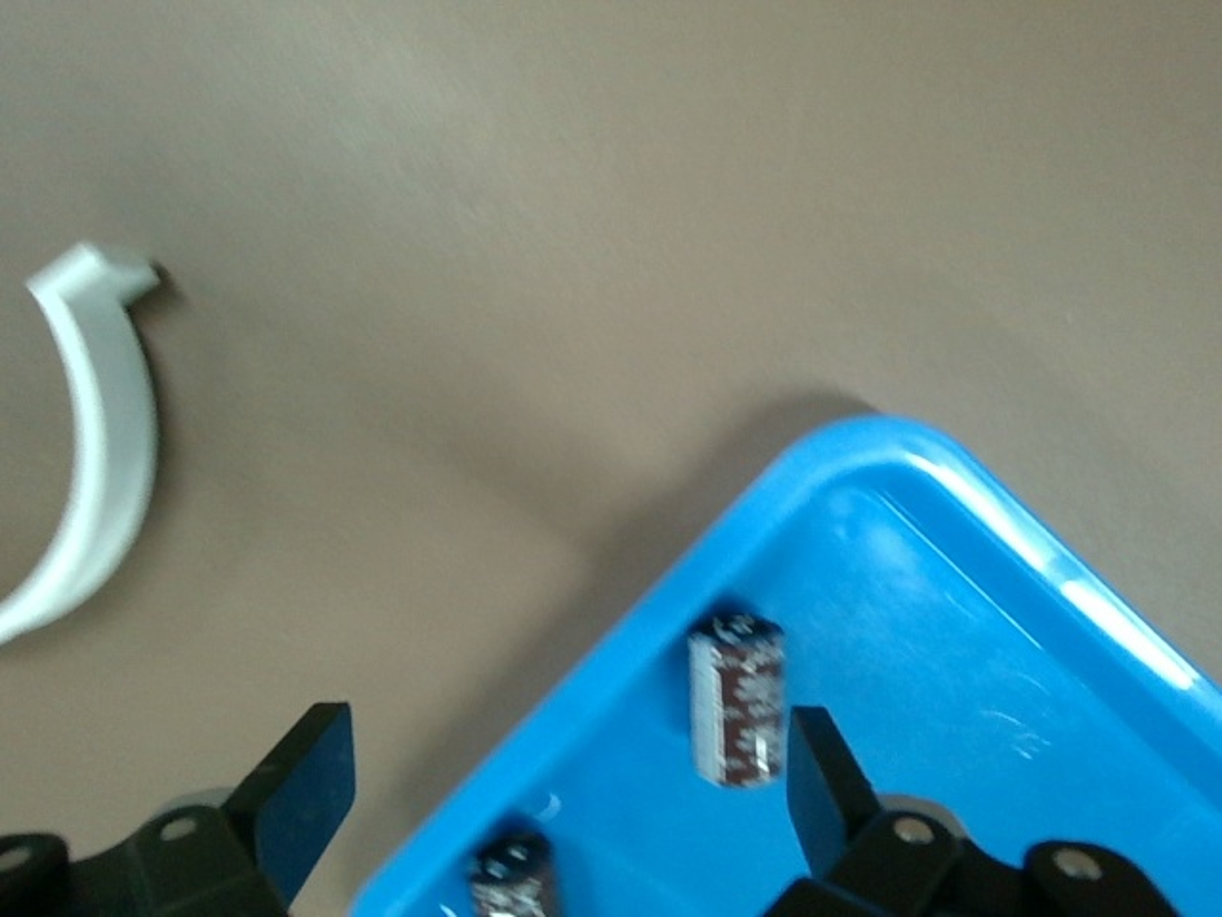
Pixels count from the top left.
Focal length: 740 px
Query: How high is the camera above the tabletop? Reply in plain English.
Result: It's 242 millimetres up.
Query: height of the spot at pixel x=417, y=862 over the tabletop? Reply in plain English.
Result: It's 31 millimetres up.
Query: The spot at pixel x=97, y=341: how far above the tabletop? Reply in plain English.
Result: It's 19 millimetres up.
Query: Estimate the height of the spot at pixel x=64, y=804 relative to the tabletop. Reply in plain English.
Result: It's 0 millimetres up.
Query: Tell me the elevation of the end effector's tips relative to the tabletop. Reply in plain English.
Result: The drop is 88 millimetres.
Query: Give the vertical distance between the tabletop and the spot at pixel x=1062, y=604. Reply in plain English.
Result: Its height is 34 millimetres.
